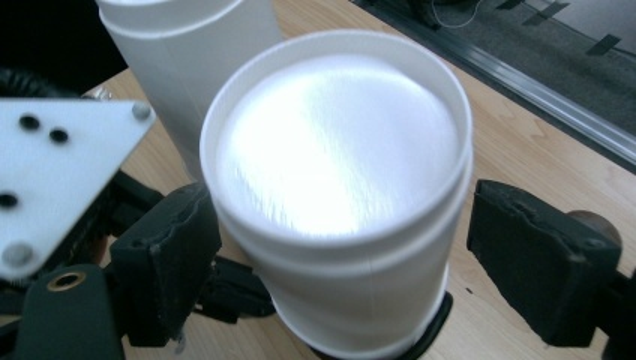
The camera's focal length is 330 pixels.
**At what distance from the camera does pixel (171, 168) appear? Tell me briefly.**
Maybe 38.2 centimetres.

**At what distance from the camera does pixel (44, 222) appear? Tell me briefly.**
Maybe 8.5 centimetres.

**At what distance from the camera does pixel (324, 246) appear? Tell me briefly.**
Maybe 8.2 centimetres.

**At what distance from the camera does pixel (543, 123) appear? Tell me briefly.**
Maybe 35.1 centimetres.

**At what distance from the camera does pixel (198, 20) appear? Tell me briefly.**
Maybe 11.2 centimetres.

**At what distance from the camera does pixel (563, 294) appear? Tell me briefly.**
Maybe 6.4 centimetres.

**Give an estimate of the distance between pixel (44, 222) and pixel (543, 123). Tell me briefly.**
I'd say 42.0 centimetres.

